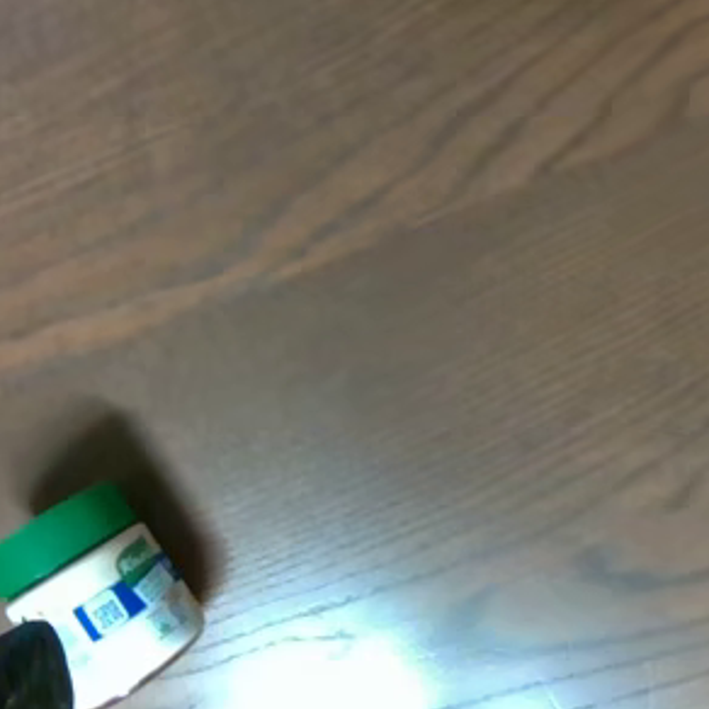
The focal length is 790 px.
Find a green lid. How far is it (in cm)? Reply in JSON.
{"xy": [86, 518], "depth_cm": 33.9}
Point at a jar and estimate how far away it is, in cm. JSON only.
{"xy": [81, 576], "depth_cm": 32.2}
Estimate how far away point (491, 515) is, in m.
0.40
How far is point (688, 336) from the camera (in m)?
0.40
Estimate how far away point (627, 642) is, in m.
0.40
